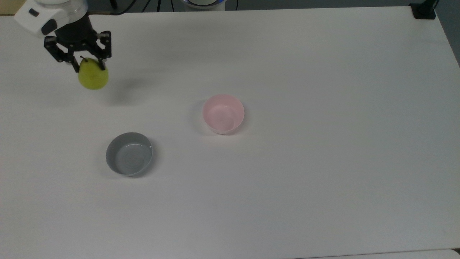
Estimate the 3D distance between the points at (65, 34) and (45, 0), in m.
0.086
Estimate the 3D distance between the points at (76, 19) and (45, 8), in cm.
5.5
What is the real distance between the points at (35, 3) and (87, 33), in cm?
10.8
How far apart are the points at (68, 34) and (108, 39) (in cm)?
8.6
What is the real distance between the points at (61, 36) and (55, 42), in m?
0.058
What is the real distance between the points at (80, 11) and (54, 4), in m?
0.049
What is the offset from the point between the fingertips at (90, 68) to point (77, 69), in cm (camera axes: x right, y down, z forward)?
-2.5, 0.7, -1.5
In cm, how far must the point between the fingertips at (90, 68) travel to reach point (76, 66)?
3.4
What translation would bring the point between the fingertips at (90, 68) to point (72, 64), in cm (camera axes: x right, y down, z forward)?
-2.6, -0.1, -3.8
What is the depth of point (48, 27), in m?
0.582
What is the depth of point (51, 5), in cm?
57.0
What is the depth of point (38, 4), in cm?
57.9
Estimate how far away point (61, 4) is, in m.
0.574
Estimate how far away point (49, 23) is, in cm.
58.0
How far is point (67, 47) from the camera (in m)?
0.701
